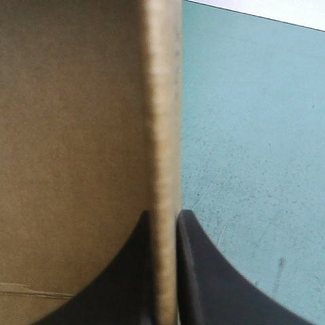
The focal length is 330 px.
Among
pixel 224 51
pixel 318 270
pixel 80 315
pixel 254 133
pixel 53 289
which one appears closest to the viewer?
pixel 80 315

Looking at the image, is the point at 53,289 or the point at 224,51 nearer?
the point at 53,289

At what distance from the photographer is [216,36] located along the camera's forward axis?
0.516m

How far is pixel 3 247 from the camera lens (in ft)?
0.602

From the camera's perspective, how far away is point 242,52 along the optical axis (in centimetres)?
50.3

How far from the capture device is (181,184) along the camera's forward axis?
0.424 m

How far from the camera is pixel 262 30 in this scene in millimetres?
520

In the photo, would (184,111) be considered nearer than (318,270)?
No

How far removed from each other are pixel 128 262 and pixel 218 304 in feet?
0.088

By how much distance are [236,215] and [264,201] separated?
0.040 metres

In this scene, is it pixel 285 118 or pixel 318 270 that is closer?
pixel 318 270

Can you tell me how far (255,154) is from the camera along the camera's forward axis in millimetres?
436

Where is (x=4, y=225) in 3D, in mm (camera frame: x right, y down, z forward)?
(-83, 33, 179)

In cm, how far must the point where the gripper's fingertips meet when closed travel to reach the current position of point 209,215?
29.1

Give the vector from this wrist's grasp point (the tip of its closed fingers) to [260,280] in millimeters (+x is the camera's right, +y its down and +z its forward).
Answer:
(107, 104, 256)

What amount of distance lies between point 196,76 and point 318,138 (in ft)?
0.614

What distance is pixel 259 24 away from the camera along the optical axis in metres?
0.524

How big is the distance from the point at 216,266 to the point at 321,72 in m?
0.484

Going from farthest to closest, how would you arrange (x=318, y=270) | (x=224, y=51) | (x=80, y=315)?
1. (x=224, y=51)
2. (x=318, y=270)
3. (x=80, y=315)

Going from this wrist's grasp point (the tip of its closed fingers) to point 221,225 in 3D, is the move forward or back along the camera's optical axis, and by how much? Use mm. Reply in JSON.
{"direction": "forward", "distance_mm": 279}

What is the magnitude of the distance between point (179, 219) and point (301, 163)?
36.4 centimetres

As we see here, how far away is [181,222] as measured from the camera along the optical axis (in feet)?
0.352

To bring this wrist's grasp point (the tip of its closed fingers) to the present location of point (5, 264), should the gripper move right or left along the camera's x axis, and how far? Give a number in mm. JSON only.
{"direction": "left", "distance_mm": 87}

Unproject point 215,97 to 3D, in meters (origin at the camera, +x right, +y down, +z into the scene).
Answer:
(0.075, -0.093, 0.471)

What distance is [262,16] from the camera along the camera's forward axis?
53.3 cm

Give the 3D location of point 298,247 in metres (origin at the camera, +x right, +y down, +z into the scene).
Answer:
(0.156, 0.097, 0.392)

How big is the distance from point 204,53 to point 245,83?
79mm
